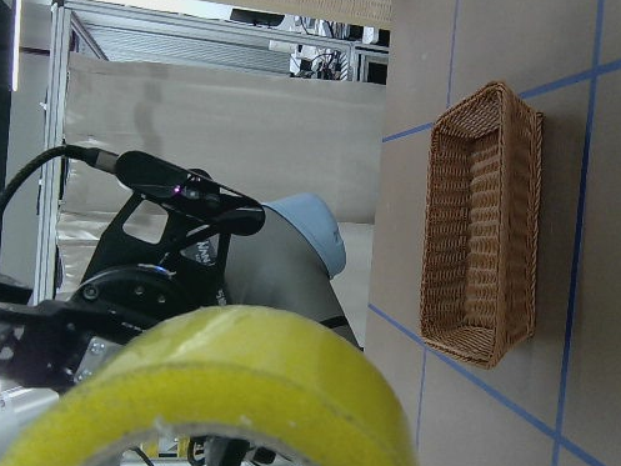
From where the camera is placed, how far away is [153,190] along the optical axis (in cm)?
33.6

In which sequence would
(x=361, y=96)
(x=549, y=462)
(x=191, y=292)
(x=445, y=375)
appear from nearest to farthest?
(x=191, y=292) < (x=549, y=462) < (x=445, y=375) < (x=361, y=96)

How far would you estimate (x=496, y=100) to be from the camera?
2.341ft

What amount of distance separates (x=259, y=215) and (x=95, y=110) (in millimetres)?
1690

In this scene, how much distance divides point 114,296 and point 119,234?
0.05 meters

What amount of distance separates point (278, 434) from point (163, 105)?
6.189 ft

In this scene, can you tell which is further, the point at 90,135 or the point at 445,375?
the point at 90,135

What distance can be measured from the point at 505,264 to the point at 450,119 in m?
0.27

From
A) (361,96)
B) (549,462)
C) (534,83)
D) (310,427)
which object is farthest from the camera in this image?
(361,96)

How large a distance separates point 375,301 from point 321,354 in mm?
1219

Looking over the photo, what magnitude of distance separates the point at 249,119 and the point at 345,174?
37.5cm

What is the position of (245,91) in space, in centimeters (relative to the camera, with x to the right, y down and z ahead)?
(-21.5, -47.1, 193.5)

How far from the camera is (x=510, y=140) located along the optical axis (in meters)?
0.66

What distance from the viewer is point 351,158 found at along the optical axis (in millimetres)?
1999

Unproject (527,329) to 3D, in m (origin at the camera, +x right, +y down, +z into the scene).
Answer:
(0.261, 0.116, 0.678)

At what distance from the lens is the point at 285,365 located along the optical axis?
0.468ft

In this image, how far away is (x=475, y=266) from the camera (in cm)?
83.5

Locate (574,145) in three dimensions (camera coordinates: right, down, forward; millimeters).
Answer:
(296, -98, 630)

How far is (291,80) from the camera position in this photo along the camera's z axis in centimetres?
195.6

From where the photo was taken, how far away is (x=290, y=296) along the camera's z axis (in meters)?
0.43

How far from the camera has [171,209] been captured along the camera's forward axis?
1.142 feet

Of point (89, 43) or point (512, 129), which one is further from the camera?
point (89, 43)

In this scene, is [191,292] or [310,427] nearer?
[310,427]
